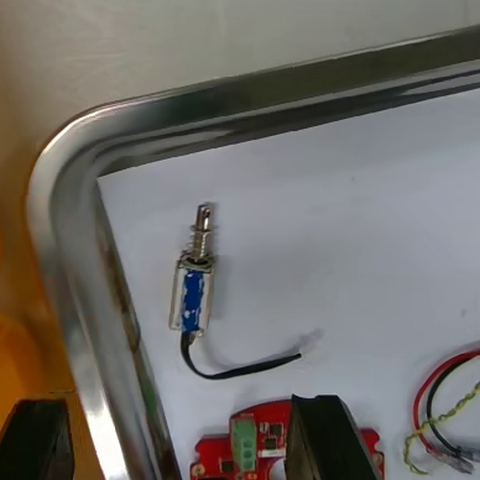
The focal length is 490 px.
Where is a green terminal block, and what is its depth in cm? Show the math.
Position in the image: (243, 433)
Edge pixels: (243, 418), (243, 471)
Size in pixels = 471 − 418 = 53 px
True size ≈ 2.3 cm
Distance = focal length × true size ÷ size in pixels = 490 × 2.3 ÷ 53 = 21.3 cm
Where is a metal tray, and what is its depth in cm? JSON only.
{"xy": [71, 233], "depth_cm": 17.7}
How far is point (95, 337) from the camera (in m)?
0.185
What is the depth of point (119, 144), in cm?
17.6
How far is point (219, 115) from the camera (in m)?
0.162
